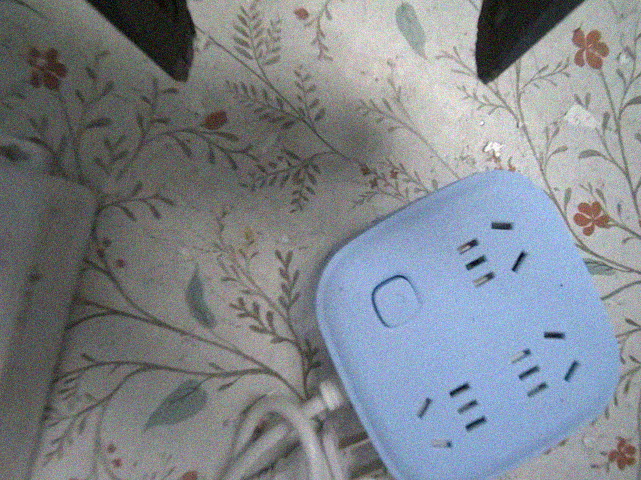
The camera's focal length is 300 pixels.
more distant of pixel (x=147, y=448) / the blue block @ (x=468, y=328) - pixel (x=147, y=448)
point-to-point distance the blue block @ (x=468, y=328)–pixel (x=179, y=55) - 0.126 meters
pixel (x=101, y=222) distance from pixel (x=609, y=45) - 0.248 meters
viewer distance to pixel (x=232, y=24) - 0.141 meters
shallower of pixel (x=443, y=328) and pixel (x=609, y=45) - pixel (x=443, y=328)
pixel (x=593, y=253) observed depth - 0.136 meters
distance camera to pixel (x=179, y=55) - 0.091 meters
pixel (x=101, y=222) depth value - 0.142 meters
